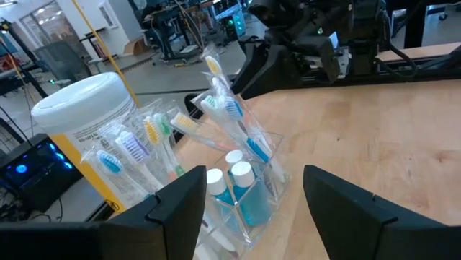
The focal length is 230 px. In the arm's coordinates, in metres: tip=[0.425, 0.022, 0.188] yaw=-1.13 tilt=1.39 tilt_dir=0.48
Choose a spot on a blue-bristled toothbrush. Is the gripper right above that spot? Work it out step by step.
Blue-bristled toothbrush: pixel (108, 159)
Spot straight below the gripper: below the image
Gap right in the image ≈ -0.138 m
Gap up in the image ≈ 0.090 m
Image right, in the arm's axes = (cos(yaw), sin(yaw)) = (cos(-1.13), sin(-1.13)) = (0.427, -0.904)
Image up, in the arm's axes = (-sin(yaw), cos(yaw)) = (0.904, 0.427)
Move = gap right × image right + gap up × image up = -0.138 × (0.427, -0.904) + 0.090 × (0.904, 0.427) = (0.022, 0.163) m
Goal = tip + move = (0.425, 0.022) + (0.022, 0.163) = (0.447, 0.185) m
Length of the move = √(0.022² + 0.163²) = 0.164 m
Lined up (within 0.02 m)? 0.164 ≥ 0.02, so no
